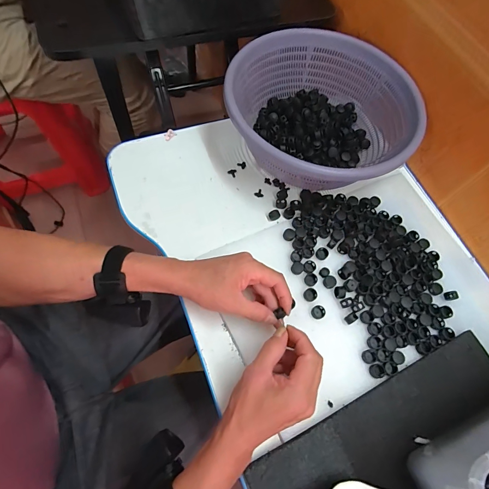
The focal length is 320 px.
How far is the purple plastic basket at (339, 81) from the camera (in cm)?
50.6
